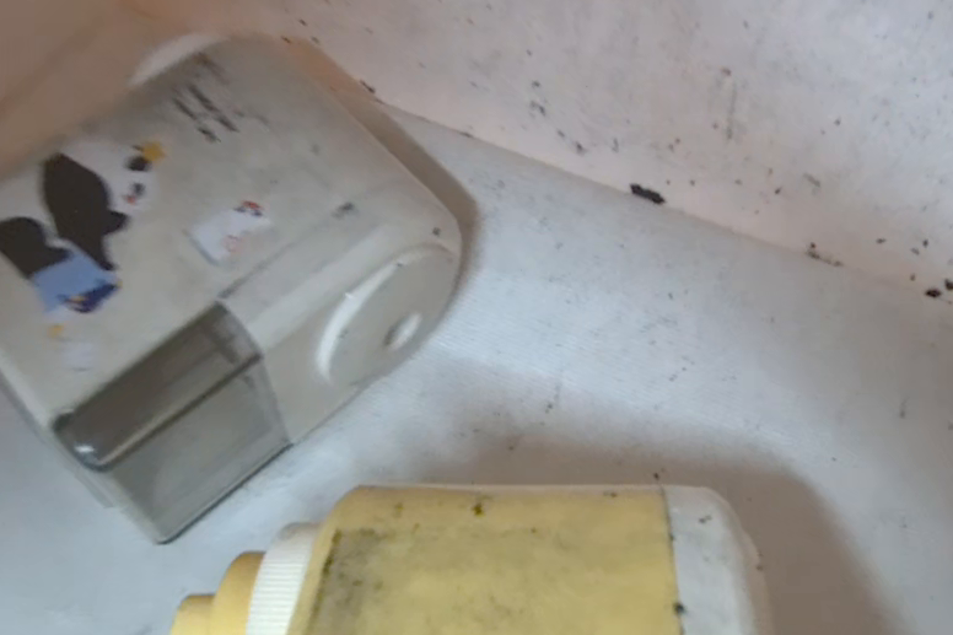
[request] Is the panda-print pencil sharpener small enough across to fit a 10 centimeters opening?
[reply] yes
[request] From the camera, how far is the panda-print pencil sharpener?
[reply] 14.2 centimeters
